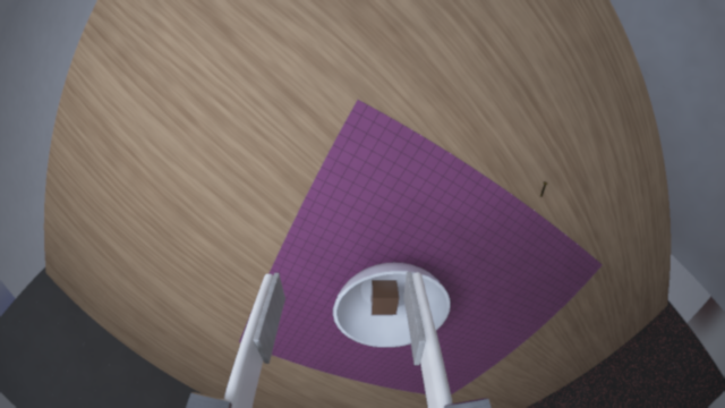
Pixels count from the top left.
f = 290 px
Depth comparison of the cube at (384, 297) and the point at (377, 0): the farther is the cube at (384, 297).
The camera is separated from the point at (264, 10) by seven inches.
The camera depth at the bowl at (384, 326) is thirteen inches.
Between the point at (625, 214) and the point at (537, 366), the object deeper in the scene is the point at (537, 366).
In camera coordinates, the point at (642, 132) has a depth of nine inches.
Measured from the camera, the point at (646, 302) is fifteen inches away.
